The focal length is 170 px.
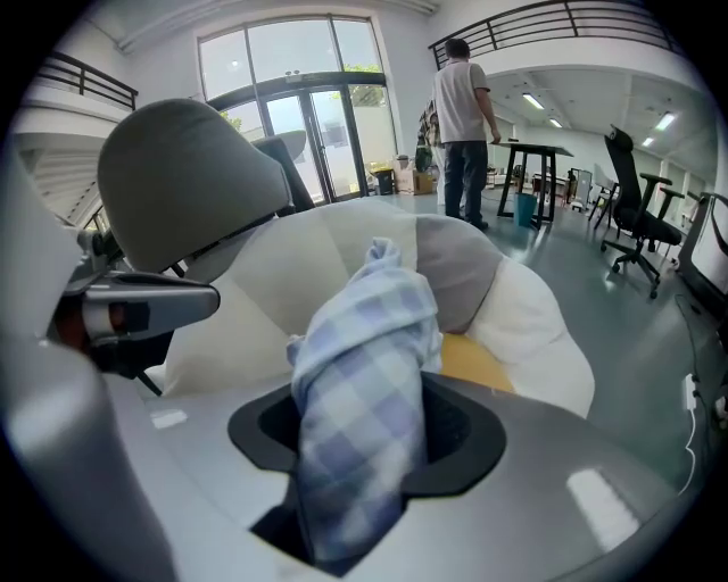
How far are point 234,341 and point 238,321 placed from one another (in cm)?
3.8

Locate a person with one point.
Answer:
(463, 108)

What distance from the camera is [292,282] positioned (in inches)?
12.90

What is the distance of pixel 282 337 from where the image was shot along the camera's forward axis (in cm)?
30.4

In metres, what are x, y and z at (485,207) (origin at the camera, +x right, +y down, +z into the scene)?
(1.426, -0.976, 1.741)

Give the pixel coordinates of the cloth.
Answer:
[362, 398]

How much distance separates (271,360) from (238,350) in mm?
61

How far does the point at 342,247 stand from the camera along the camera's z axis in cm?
37.6

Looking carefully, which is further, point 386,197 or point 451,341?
point 386,197

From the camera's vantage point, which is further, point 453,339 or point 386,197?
point 386,197

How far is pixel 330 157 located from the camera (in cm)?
275.9

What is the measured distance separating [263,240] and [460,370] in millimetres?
476

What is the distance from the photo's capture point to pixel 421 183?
2.782 m

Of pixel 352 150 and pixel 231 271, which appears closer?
pixel 231 271

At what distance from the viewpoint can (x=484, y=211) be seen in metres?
1.622

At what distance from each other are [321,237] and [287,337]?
225mm

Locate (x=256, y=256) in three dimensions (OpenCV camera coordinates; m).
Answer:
(-0.229, -0.064, 0.314)

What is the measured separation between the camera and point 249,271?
304 mm

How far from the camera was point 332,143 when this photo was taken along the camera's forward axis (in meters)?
2.636
